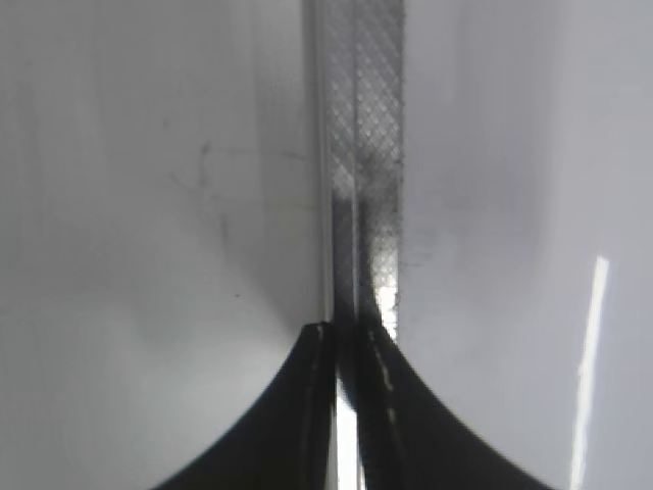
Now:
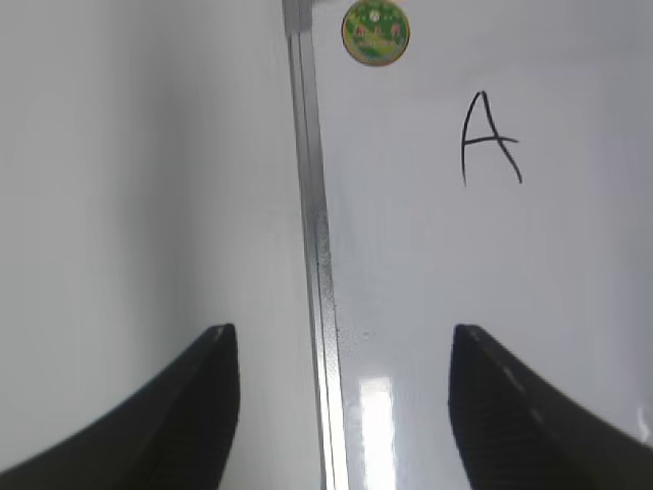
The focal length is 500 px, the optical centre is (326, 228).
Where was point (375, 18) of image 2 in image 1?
out of view
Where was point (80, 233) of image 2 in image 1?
out of view
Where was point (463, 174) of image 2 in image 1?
out of view
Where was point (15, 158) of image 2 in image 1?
out of view
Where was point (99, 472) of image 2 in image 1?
on the gripper
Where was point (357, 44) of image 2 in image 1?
out of view
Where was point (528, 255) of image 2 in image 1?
out of view
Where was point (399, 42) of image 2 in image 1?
out of view
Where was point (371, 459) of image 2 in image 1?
out of view
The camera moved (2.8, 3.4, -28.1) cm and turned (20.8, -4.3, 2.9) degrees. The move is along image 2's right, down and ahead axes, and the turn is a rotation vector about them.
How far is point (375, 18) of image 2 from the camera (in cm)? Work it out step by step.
In image 1: out of view, so can't triangulate
Depth ≈ 40.8 cm
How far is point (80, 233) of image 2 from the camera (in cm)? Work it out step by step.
In image 1: out of view, so can't triangulate
Depth ≈ 38.0 cm
